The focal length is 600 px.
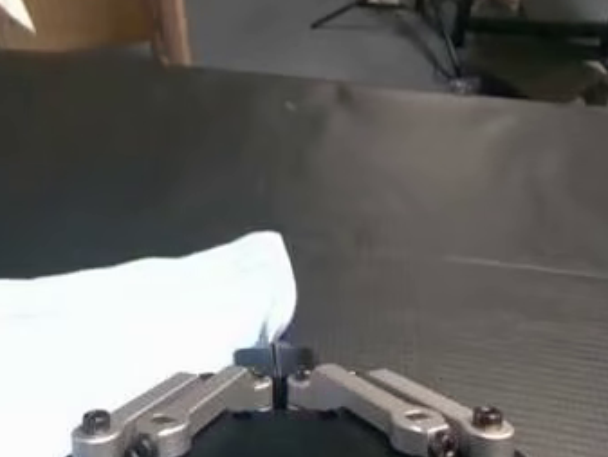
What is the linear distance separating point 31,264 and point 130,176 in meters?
0.071

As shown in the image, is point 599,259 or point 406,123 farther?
point 406,123

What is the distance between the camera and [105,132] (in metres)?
0.330

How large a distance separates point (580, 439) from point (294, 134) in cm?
19.9

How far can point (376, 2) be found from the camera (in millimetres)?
2259

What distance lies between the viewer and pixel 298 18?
7.307 feet

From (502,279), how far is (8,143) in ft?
0.872

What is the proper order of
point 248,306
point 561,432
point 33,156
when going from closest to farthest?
point 561,432, point 248,306, point 33,156

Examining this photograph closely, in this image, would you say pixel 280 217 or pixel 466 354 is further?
pixel 280 217

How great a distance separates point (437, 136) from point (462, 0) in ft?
5.856

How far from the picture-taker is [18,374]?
23.7 centimetres

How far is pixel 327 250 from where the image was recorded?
0.896ft

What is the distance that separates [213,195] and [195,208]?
12 mm

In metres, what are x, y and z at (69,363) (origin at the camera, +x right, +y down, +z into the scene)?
(-0.098, 0.056, 0.240)

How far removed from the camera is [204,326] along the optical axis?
251 millimetres

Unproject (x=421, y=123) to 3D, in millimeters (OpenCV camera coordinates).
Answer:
(66, -60, 346)

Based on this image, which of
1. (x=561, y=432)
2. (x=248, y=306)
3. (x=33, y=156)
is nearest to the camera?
(x=561, y=432)

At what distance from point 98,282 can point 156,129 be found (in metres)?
0.117

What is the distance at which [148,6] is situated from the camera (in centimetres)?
179.8

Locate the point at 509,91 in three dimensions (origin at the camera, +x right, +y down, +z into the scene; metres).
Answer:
(0.601, -0.405, 1.808)

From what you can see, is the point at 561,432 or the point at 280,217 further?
the point at 280,217

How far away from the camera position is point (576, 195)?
305 millimetres

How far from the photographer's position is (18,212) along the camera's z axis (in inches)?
11.07
